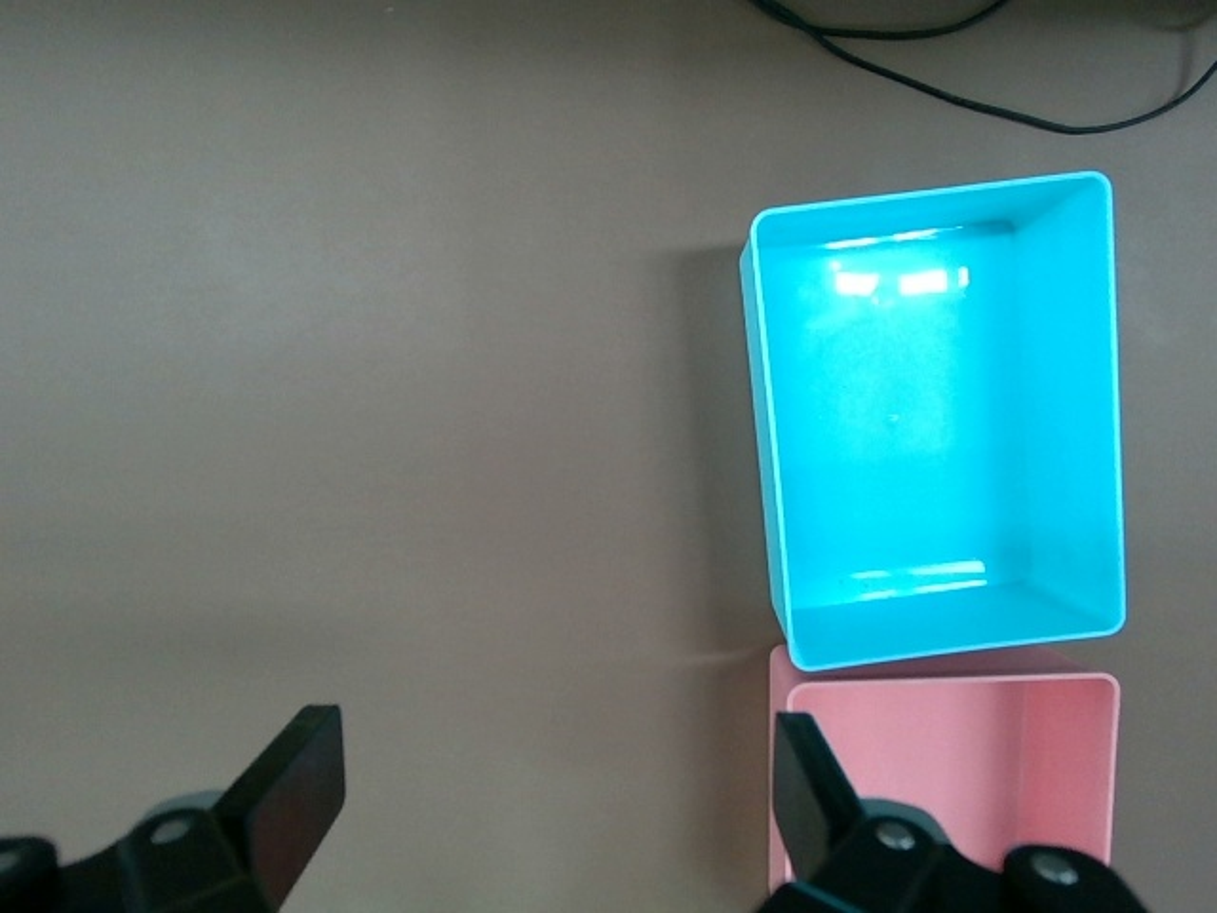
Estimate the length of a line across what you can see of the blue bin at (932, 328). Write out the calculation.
Actual span ≈ 31.9 cm
Edge pixels: (922, 193), (965, 650)
Span in pixels = √((965 - 922)² + (650 - 193)²) = 459 px
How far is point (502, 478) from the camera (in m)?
0.602
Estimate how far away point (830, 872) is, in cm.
9.8
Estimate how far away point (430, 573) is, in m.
0.611
